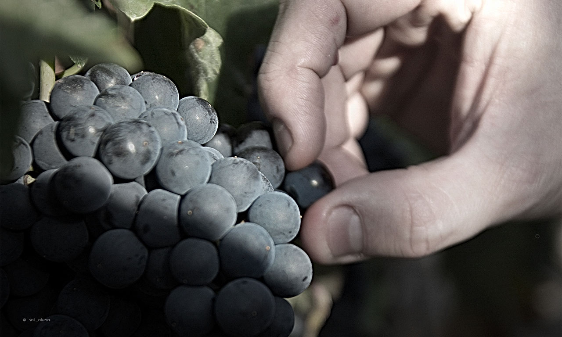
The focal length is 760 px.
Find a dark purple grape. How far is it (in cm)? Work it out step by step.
Location: (130, 148)
Edge pixels: (102, 160), (160, 136)
Apparent size = sqrt((160 - 102)^2 + (160 - 136)^2) = 63 px
Physical size ≈ 1.4 cm
Depth = focal length * physical size / apparent size = 760 * 1.4 / 63 = 16.9 cm
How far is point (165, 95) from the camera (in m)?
0.183
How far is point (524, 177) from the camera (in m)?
0.220
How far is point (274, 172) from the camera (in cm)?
19.2
